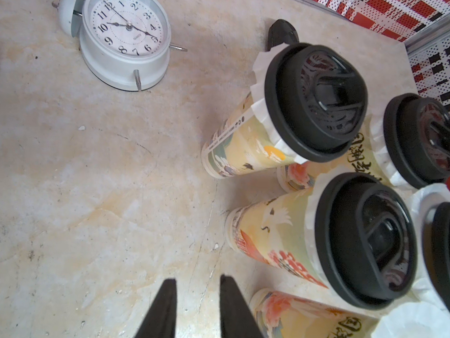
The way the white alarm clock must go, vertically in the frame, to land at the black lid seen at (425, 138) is down.
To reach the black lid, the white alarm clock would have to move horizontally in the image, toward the right.
